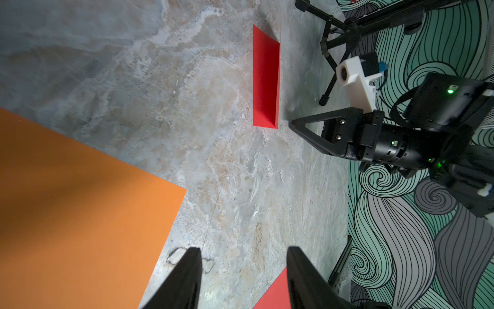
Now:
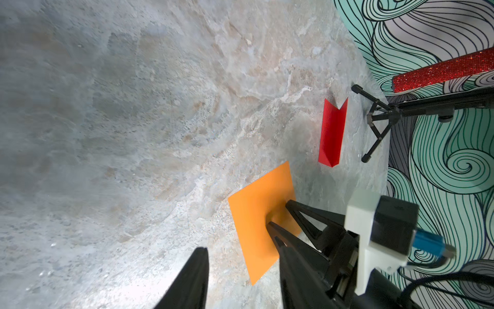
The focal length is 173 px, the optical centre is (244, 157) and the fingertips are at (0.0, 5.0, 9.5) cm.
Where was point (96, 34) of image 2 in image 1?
out of view
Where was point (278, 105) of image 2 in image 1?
[149, 54]
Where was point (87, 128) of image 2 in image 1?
out of view
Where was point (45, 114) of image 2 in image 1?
out of view
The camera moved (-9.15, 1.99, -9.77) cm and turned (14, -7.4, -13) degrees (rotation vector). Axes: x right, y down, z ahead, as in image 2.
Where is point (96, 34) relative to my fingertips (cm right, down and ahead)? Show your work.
In image 1: out of view, so can't triangulate
Depth ≈ 13.0 cm
Right of the camera ≈ -11.1 cm
Down from the camera ≈ -8.7 cm
Offset = (right, down, depth) − fingertips = (-11.1, -8.7, 13.0) − (0.0, 5.0, 9.5) = (-11.1, -13.7, 3.5) cm
If I closed now, would that point be between the fingertips? no
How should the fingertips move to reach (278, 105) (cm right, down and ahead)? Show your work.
In image 1: (149, 54)
Lens distortion: small
Without the rotation = (149, 54) rotated by (-14, 7.4, 13) degrees = (201, 95)
Parallax in x = 201 − 278 = -77 px
Pixels from centre = 201 − 244 = -43 px
Depth = (focal length × move right − pixels from centre × move ahead) / parallax = (173 × (-9.15) − (-43) × (-9.77)) / (-77) = (-1582.95 − 420.11) / (-77) = -2003.06 / (-77) = 26.0 cm
Right of the camera ≈ 5.2 cm
Down from the camera ≈ -7.3 cm
Offset = (right, down, depth) − fingertips = (5.2, -7.3, 26.0) − (0.0, 5.0, 9.5) = (5.2, -12.3, 16.5) cm
If I closed now, would that point be between the fingertips? no
